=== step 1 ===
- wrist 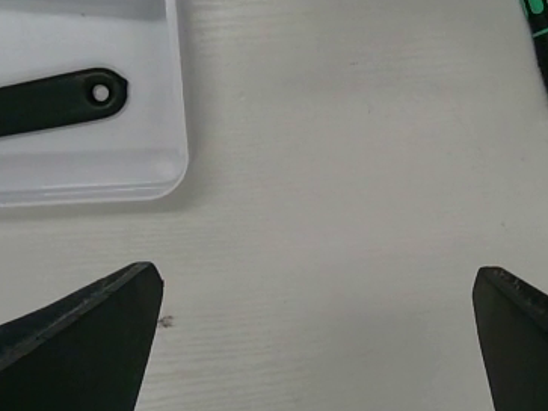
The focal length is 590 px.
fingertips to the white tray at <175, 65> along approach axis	15.7 cm.
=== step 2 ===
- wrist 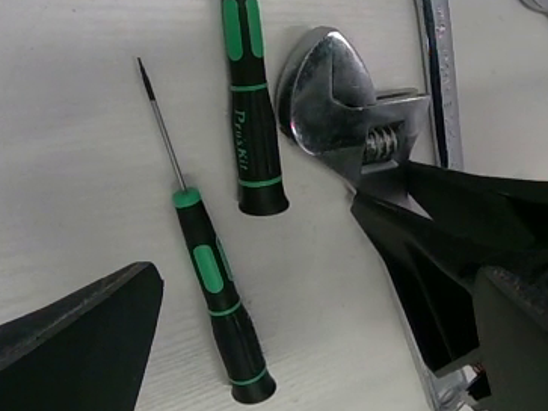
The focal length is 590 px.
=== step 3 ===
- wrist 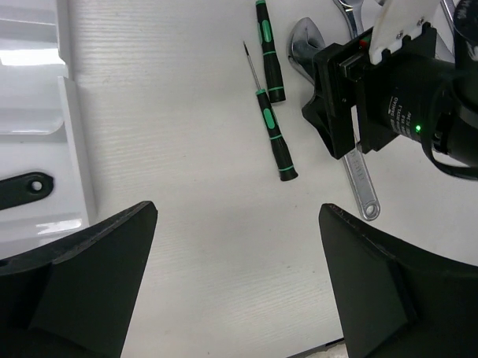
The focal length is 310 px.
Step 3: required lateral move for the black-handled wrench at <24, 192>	Left.
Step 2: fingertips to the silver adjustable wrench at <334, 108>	9.5 cm.
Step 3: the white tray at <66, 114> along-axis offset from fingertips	9.4 cm.
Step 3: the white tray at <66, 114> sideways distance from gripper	Left by 13.0 cm.
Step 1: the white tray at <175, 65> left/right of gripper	Left.
